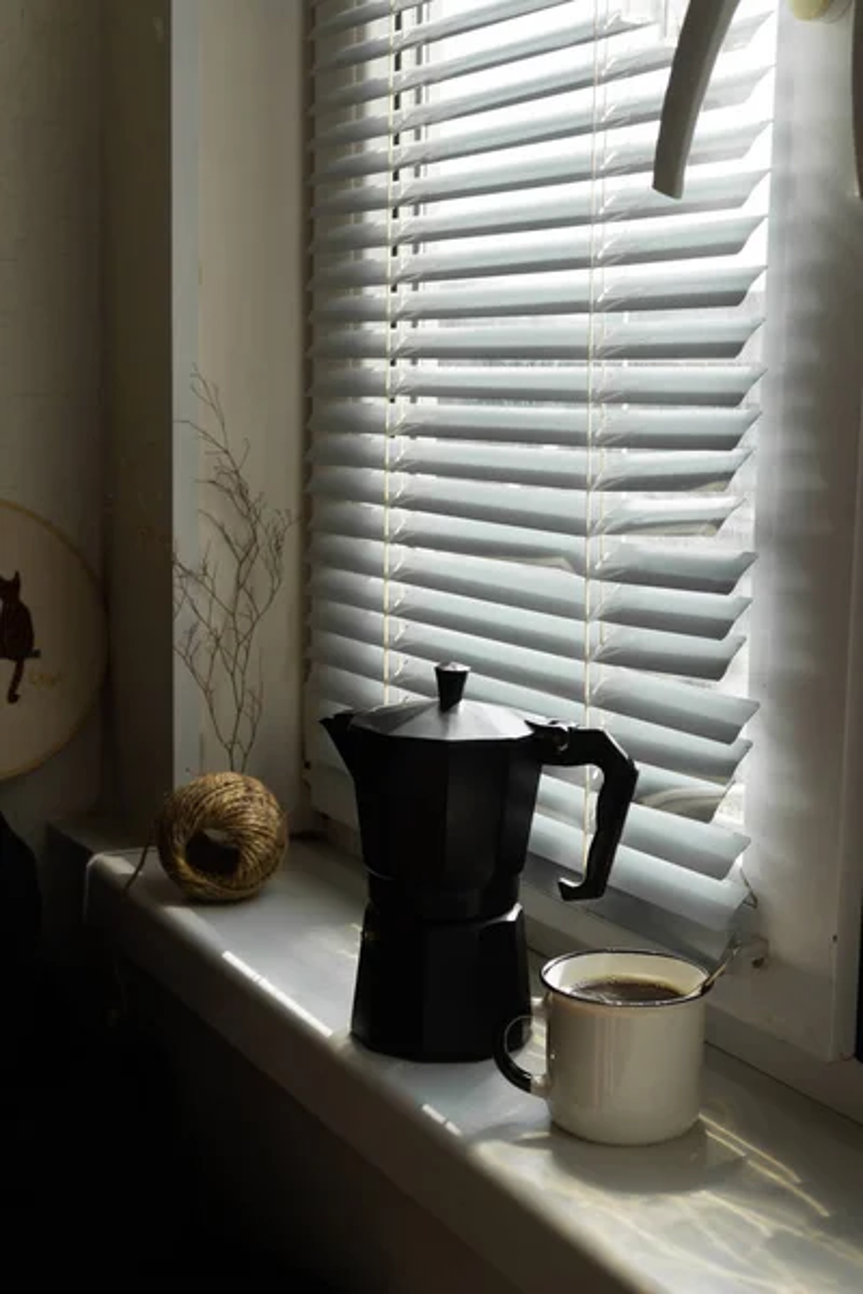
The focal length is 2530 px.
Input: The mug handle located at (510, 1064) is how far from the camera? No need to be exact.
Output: 129 centimeters
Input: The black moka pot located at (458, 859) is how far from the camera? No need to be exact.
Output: 133 centimeters
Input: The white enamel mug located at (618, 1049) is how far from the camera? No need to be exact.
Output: 124 centimeters
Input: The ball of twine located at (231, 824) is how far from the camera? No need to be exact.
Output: 160 centimeters
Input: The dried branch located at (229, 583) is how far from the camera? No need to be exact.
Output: 174 centimeters
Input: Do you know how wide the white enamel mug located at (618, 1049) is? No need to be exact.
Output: 10 centimeters
